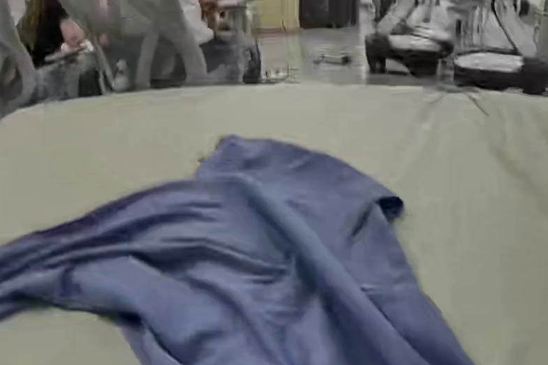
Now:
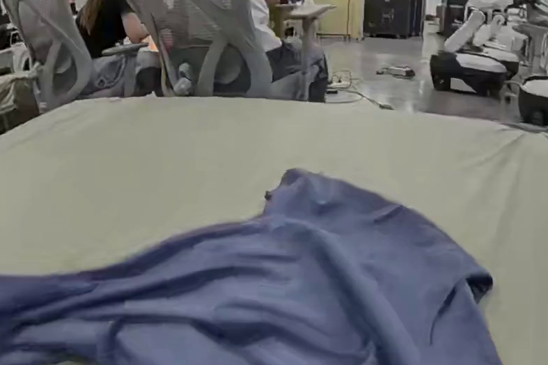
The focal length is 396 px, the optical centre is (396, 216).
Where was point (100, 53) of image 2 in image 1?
[42, 61]
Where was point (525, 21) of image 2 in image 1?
[457, 0]
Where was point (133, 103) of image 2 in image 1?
[75, 102]
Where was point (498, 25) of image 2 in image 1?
[431, 5]
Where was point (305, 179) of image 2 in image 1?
[232, 141]
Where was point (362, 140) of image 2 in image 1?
[290, 110]
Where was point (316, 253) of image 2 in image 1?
[243, 196]
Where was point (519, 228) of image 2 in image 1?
[433, 165]
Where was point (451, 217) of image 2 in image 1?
[369, 161]
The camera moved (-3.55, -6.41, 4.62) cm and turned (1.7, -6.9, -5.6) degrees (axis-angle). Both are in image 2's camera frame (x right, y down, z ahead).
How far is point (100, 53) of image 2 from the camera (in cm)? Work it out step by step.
Same point in image 1: (42, 61)
Lens distortion: too large to triangulate
Depth by eye ≈ 134.4 cm
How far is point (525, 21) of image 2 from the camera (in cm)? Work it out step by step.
Same point in image 1: (457, 0)
Lens distortion: too large to triangulate
Depth by eye ≈ 317.0 cm
